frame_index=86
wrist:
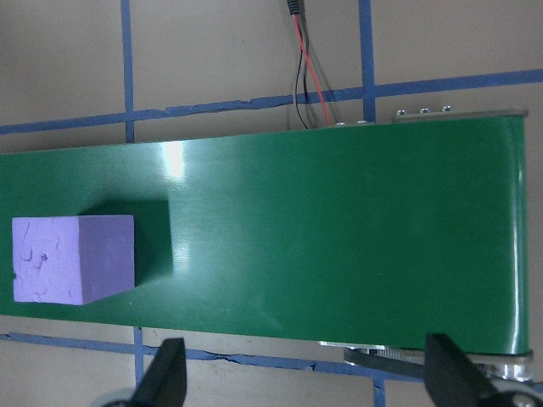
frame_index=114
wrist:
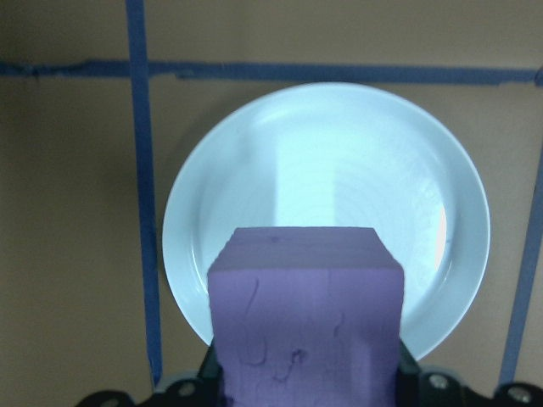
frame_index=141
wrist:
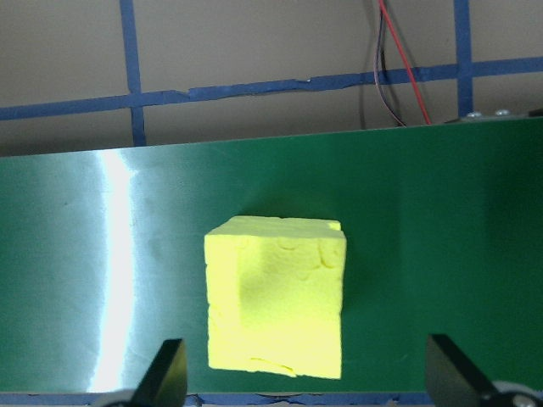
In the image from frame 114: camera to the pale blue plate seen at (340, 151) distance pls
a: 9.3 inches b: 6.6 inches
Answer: a
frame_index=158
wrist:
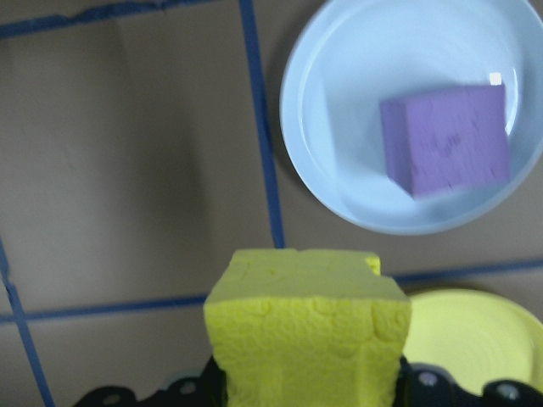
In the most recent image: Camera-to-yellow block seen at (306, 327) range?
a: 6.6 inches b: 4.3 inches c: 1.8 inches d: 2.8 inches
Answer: b
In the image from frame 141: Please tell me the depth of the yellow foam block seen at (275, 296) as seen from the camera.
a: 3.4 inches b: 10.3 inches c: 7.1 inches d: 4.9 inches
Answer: c
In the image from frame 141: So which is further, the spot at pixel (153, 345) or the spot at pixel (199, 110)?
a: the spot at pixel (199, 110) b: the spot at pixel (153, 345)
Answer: a
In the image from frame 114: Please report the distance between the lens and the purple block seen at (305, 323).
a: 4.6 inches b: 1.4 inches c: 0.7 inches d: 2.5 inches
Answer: a
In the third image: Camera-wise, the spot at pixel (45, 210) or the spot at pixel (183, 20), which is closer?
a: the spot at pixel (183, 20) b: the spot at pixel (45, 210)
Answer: b
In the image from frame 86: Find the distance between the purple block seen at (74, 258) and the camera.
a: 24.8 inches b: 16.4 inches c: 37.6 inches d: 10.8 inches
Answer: d
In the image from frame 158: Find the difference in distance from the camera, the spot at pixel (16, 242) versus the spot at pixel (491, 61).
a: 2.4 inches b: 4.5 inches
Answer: a
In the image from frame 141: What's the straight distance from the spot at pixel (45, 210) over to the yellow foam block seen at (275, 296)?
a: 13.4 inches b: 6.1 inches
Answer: b
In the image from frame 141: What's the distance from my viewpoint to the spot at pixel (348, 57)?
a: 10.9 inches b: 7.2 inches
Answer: a
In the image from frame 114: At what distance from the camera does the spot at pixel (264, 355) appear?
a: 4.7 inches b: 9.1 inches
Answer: a
